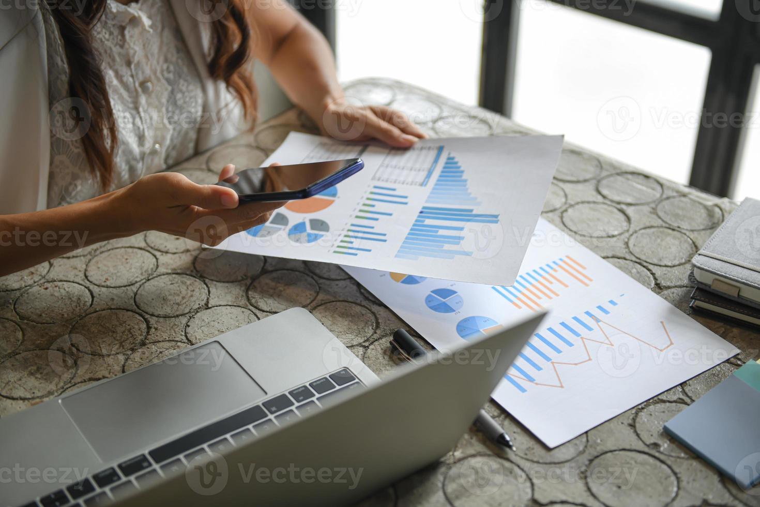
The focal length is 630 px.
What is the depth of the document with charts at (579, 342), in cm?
62.3
